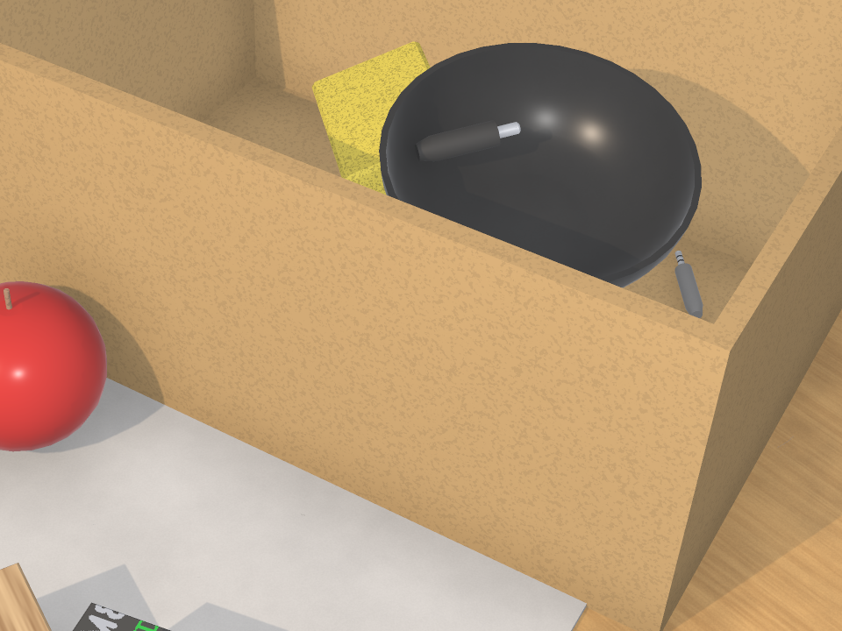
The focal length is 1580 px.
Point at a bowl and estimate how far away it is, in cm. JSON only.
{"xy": [566, 164], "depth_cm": 73.8}
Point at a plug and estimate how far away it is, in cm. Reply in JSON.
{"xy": [688, 287], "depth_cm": 81.6}
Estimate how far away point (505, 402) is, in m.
0.627
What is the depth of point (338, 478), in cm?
71.4
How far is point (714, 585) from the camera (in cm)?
69.0
